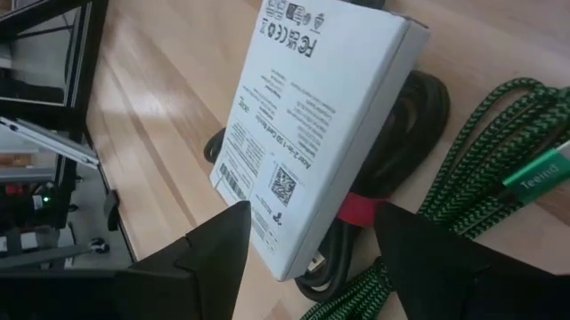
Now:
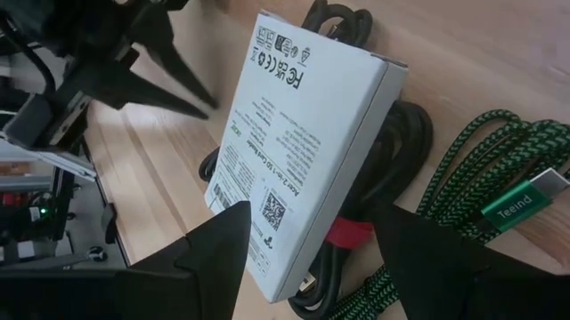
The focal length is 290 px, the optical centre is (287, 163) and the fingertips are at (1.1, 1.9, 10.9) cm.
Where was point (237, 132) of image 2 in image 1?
[245, 108]
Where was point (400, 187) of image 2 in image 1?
[415, 160]
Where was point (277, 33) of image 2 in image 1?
[288, 2]
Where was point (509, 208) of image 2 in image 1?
[534, 178]
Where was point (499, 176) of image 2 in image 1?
[523, 145]
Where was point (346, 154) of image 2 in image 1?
[360, 123]
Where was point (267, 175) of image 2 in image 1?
[277, 149]
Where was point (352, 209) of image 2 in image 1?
[365, 184]
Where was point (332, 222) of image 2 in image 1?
[343, 199]
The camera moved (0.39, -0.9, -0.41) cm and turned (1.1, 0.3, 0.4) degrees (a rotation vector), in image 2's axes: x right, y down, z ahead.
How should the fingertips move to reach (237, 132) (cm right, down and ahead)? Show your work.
Same point in image 1: (245, 108)
Lens distortion: small
With the camera's turn undone = (245, 108) rotated by (-1.1, -0.3, -0.4) degrees = (243, 114)
Disparity in y = 114 - 132 = -18 px
Pixels from centre = 114 - 163 = -49 px
Depth = (focal length · move down - pixels from centre · move ahead) / disparity = (290 · (-0.9) - (-49) · (-0.41)) / (-18) = (-261 - 20.09) / (-18) = -281.09 / (-18) = 15.6 cm
Right of the camera = (x - centre x) · depth / focal length = (237 - 287) · 15.6 / 290 = -2.7 cm
Down from the camera = (y - centre y) · depth / focal length = (132 - 163) · 15.6 / 290 = -1.7 cm
Offset = (right, down, depth) - fingertips = (-2.7, -1.7, 15.6) - (1.1, 1.9, 10.9) = (-3.8, -3.6, 4.7) cm
Between the fingers? no
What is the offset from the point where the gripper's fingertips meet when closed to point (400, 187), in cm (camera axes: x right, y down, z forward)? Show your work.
Same point in image 1: (415, 160)
Lens distortion: small
With the camera's turn undone = (415, 160) rotated by (-1.1, -0.3, -0.4) degrees = (413, 165)
Disparity in y = 165 - 187 = -22 px
Pixels from centre = 165 - 163 = 2 px
Depth = (focal length · move down - pixels from centre · move ahead) / disparity = (290 · (-0.9) - 2 · (-0.41)) / (-22) = (-261 - (-0.82)) / (-22) = -260.18 / (-22) = 11.8 cm
Right of the camera = (x - centre x) · depth / focal length = (400 - 287) · 11.8 / 290 = 4.6 cm
Down from the camera = (y - centre y) · depth / focal length = (187 - 163) · 11.8 / 290 = 1.0 cm
Offset = (right, down, depth) - fingertips = (4.6, 1.0, 11.8) - (1.1, 1.9, 10.9) = (3.5, -0.9, 0.9) cm
Between the fingers? maybe
